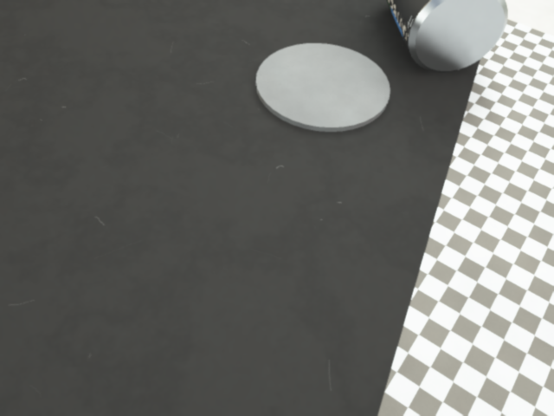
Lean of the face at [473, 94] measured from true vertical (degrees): 88 deg
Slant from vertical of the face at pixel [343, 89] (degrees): 90 deg
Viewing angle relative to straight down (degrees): 40 deg
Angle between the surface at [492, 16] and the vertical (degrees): 0 deg
